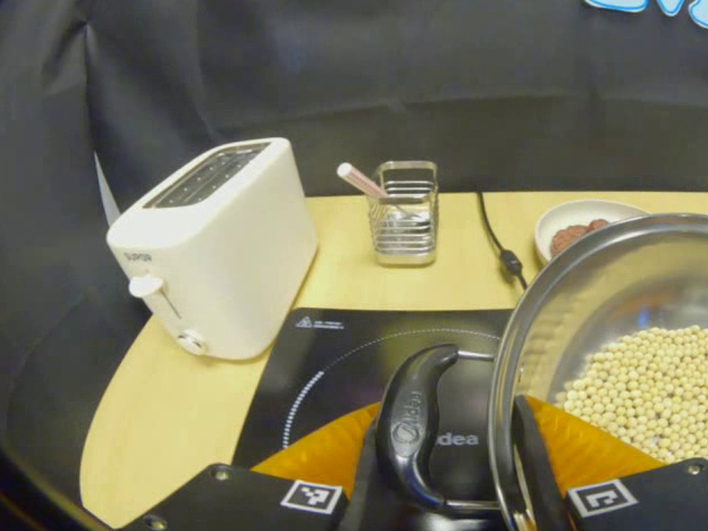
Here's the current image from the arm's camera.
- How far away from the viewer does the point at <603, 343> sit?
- Its depth is about 187 millimetres.
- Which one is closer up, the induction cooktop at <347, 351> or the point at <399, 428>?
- The nearer one is the point at <399, 428>.
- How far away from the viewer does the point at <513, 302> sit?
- Its depth is about 369 millimetres.
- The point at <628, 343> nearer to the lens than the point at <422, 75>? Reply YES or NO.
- YES.
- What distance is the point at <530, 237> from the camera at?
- Around 452 millimetres.
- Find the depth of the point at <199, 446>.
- I'd say 277 millimetres.
